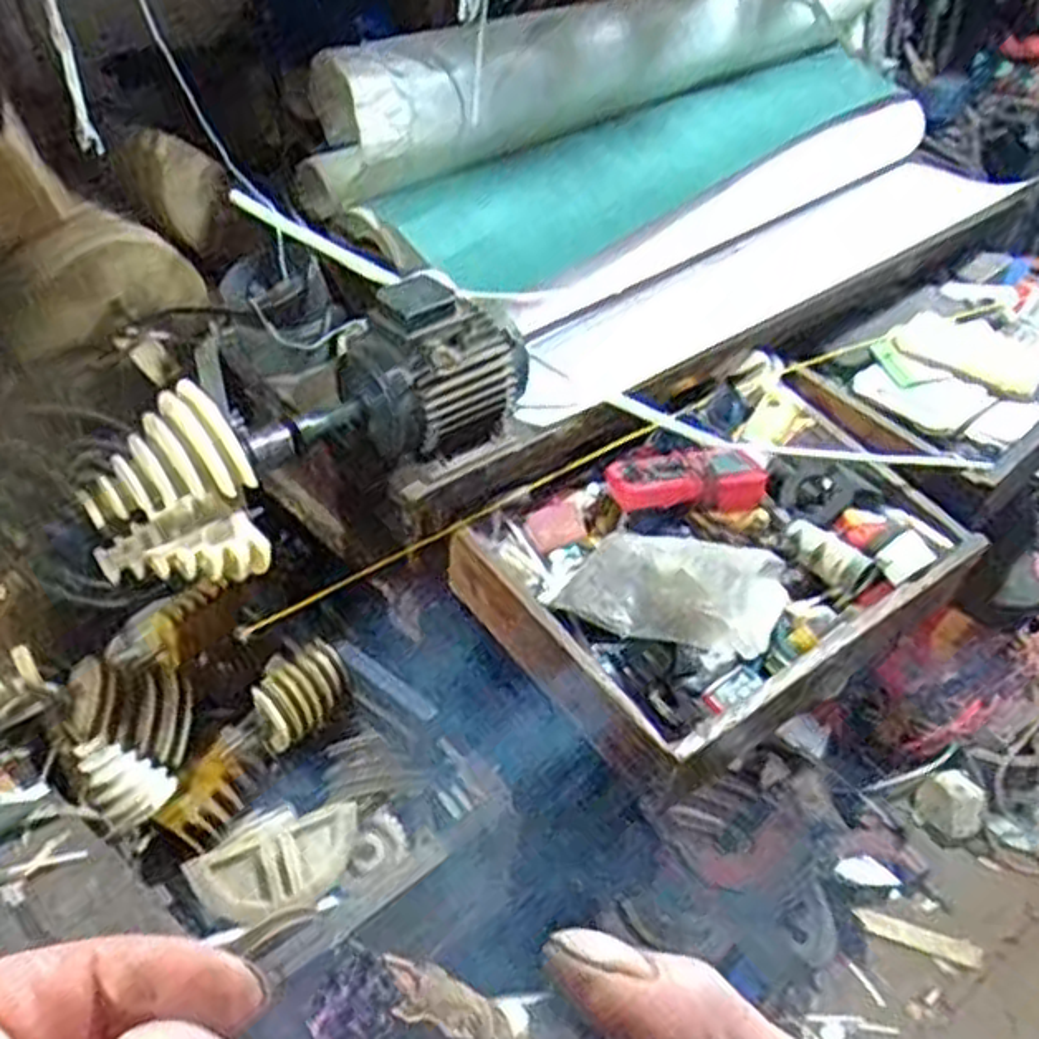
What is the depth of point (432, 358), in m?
0.96
